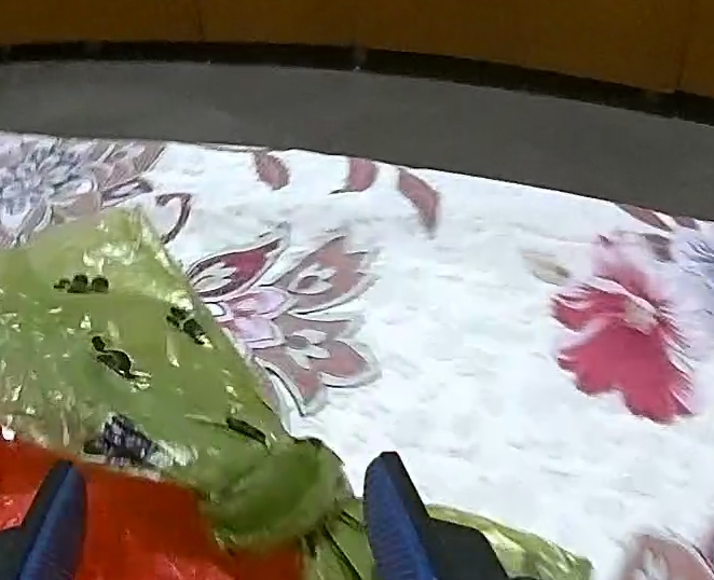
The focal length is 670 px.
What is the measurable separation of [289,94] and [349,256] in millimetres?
1268

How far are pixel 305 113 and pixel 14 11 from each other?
928 mm

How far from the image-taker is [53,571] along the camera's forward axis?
0.277 feet

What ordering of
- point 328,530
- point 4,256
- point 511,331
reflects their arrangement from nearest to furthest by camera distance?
point 328,530
point 4,256
point 511,331

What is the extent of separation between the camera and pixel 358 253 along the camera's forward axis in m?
0.25

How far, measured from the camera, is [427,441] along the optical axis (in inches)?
7.61

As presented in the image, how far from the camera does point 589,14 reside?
4.171ft

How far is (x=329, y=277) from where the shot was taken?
244 millimetres

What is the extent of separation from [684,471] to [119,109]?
147.6cm

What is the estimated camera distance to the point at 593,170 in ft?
3.99

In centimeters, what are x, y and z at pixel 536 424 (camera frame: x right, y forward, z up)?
(5.6, 19.7, -4.0)

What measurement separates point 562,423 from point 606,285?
0.216ft

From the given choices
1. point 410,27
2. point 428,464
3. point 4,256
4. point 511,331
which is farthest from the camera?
point 410,27

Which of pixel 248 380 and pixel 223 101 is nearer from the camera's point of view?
pixel 248 380

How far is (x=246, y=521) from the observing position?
4.84 inches

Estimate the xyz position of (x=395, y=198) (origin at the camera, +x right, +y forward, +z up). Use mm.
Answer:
(16, 268, 37)

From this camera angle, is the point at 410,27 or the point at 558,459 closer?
the point at 558,459

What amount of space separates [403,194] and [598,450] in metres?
0.13

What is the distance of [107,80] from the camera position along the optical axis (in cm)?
154.0

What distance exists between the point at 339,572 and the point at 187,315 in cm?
7.8

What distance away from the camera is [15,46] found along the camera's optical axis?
166.7cm

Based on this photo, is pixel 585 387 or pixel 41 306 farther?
pixel 585 387

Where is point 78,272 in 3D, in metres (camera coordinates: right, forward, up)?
(-0.076, 0.171, 0.005)
